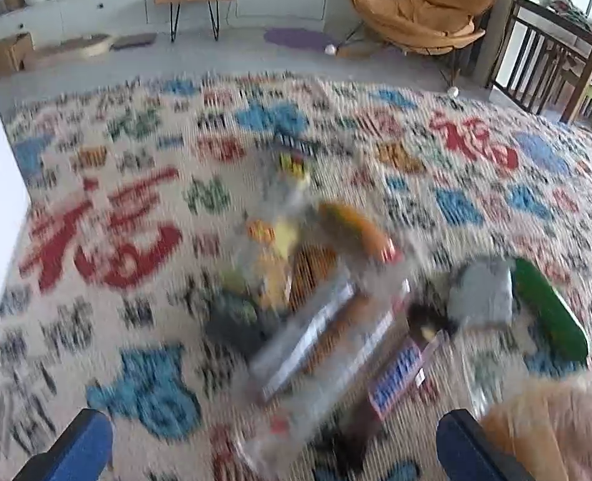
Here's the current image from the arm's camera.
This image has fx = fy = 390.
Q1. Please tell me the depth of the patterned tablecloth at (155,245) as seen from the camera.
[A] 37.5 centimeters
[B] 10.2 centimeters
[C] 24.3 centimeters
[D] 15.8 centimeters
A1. C

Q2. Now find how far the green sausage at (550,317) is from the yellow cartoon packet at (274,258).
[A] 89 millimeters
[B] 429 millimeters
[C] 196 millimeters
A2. C

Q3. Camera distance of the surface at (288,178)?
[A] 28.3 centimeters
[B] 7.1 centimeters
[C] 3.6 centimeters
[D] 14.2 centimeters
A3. A

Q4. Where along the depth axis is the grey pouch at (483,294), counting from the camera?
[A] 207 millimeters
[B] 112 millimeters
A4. A

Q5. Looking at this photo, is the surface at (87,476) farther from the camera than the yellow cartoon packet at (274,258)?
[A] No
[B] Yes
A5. A

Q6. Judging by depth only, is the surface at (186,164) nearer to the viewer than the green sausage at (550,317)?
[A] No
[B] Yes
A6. A

